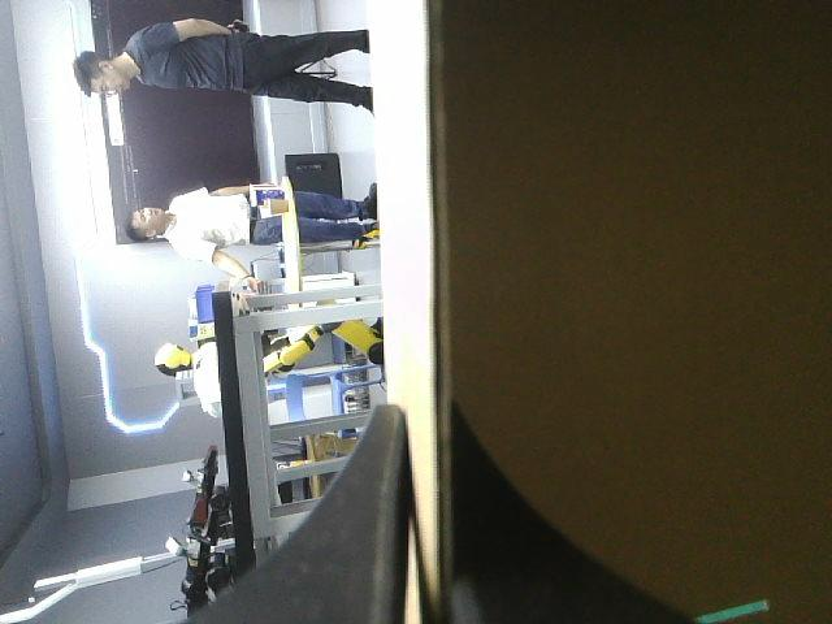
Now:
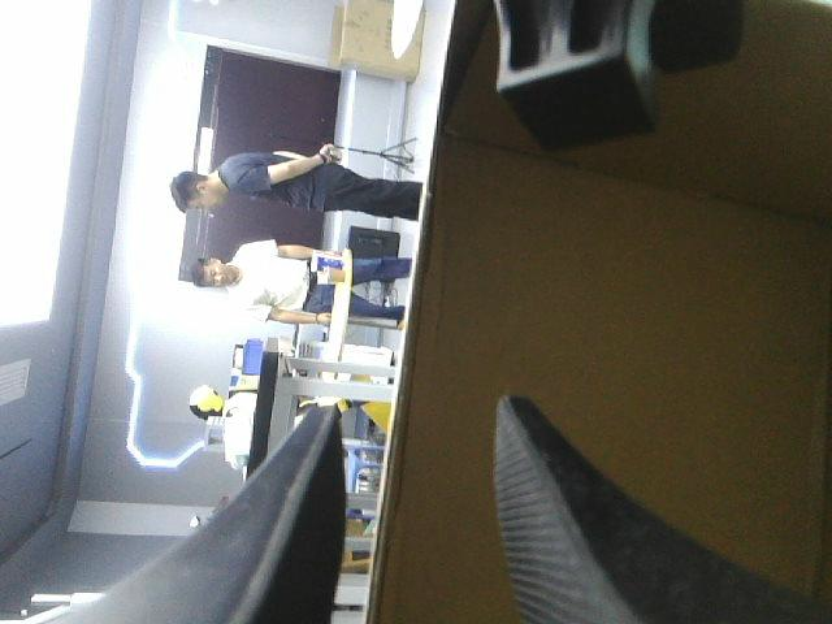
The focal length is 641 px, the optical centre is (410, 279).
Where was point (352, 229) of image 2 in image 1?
[288, 158]
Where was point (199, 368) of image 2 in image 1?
[158, 328]
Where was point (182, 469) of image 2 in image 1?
[167, 429]
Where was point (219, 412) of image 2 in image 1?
[188, 366]
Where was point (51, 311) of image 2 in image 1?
out of view
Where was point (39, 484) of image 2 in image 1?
[25, 473]
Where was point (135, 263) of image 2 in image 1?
[67, 233]
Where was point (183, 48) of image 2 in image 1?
out of view
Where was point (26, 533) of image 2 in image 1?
[24, 523]
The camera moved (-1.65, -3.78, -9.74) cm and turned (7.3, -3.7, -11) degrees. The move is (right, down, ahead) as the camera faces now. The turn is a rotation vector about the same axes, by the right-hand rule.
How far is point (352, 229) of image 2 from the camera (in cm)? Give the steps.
Match in image 1: (288, 158)
Lens distortion: small
With the camera's turn undone = (288, 158) rotated by (-7.3, 3.7, 11) degrees = (349, 225)
Parallax in y = 225 - 229 = -4 px, too small to triangulate
Estimated depth ≈ 499.4 cm
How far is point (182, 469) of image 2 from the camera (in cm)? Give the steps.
Match in image 1: (167, 429)
Lens distortion: small
With the camera's turn undone = (167, 429) rotated by (-7.3, 3.7, 11) degrees = (174, 466)
Parallax in x = 174 - 182 = -8 px, too small to triangulate
Estimated depth ≈ 479.4 cm
